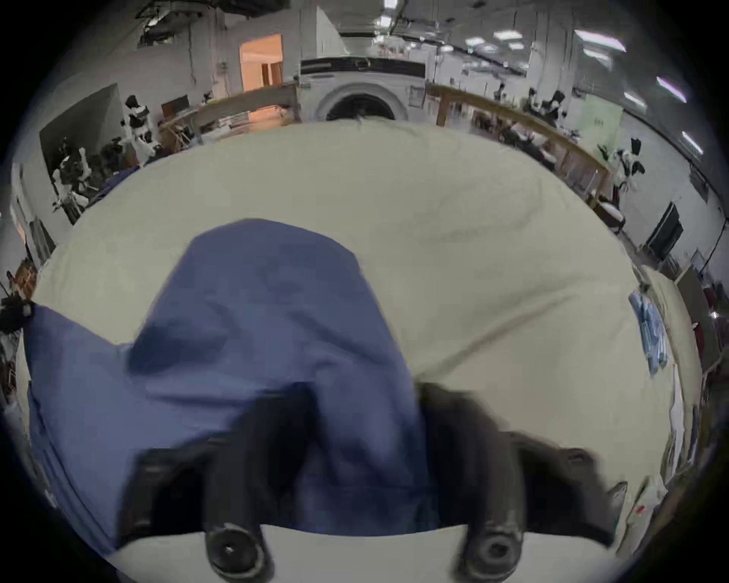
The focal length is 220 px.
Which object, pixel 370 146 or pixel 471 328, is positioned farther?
pixel 370 146

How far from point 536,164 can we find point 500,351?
758 mm

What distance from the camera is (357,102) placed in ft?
2.54

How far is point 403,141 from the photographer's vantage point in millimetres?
367

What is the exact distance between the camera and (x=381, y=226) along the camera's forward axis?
7.40 inches

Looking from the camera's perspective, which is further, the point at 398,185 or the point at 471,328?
the point at 398,185

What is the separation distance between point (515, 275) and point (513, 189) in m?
0.23

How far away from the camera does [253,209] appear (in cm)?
20.3

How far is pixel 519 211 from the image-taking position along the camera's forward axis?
23.5cm

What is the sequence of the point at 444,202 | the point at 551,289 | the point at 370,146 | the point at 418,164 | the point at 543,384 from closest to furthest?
the point at 543,384, the point at 551,289, the point at 444,202, the point at 418,164, the point at 370,146

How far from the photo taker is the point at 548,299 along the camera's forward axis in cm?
15.1

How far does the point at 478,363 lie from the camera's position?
0.388ft

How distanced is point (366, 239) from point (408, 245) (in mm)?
35

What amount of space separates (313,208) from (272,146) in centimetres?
29.4

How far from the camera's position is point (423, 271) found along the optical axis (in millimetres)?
159

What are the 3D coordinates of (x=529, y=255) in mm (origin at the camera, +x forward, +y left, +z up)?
(183, -174, 38)

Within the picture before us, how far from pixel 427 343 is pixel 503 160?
1.765 ft

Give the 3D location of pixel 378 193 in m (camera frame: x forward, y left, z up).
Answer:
(0.225, -0.015, 0.110)

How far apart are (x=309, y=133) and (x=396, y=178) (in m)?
0.33

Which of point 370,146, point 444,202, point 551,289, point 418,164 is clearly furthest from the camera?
point 370,146

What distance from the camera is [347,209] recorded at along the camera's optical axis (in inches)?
7.97

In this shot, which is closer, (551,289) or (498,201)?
(551,289)

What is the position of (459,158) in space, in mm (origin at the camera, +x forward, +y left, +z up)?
(333, -180, 251)
